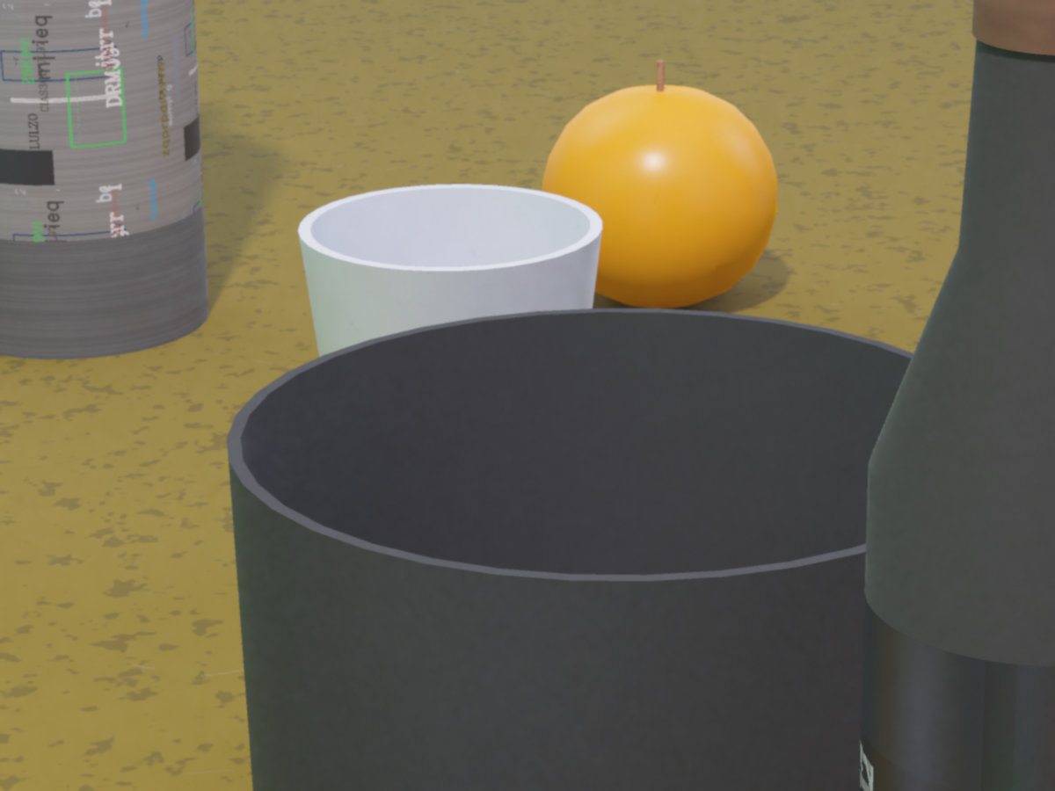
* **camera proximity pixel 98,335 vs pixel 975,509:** pixel 975,509
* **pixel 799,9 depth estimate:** 150.8 cm
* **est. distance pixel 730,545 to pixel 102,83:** 32.2 cm
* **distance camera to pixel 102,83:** 100.6 cm
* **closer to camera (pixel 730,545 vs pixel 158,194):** pixel 730,545
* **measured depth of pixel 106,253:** 102.5 cm
